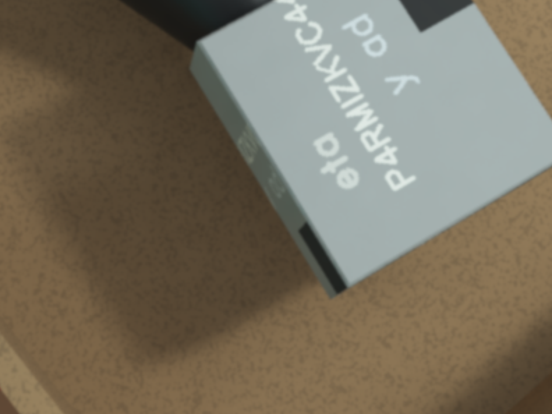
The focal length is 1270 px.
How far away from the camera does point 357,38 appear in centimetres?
35.4

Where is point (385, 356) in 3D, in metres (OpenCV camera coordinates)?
(0.035, 0.048, 0.412)

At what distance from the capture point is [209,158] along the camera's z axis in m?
0.422

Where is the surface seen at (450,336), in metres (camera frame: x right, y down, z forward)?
(0.056, 0.041, 0.415)

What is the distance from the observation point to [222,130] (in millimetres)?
424

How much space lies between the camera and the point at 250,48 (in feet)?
1.144

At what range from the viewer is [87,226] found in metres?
0.414

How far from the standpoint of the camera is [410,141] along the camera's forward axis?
35.0cm

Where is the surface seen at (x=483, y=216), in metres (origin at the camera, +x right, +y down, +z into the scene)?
(0.068, 0.003, 0.424)

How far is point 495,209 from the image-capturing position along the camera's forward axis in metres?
0.425

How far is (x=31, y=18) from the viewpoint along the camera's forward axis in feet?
1.401

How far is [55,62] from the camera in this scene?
0.425 meters
